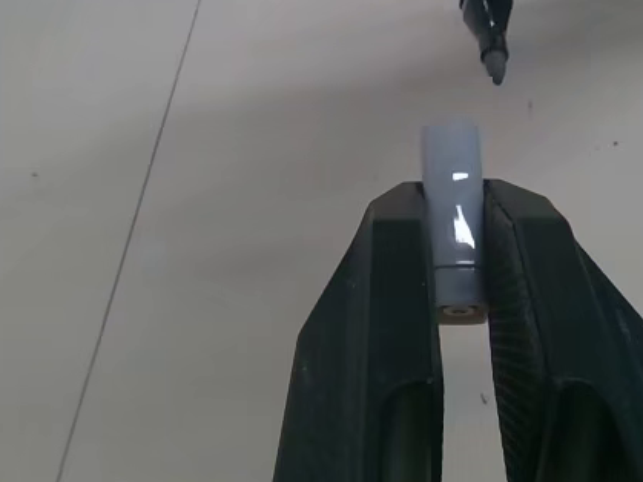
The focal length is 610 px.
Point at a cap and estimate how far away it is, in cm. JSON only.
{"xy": [451, 206], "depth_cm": 9.2}
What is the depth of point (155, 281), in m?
0.242
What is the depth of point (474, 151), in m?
0.096
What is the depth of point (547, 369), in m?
0.061
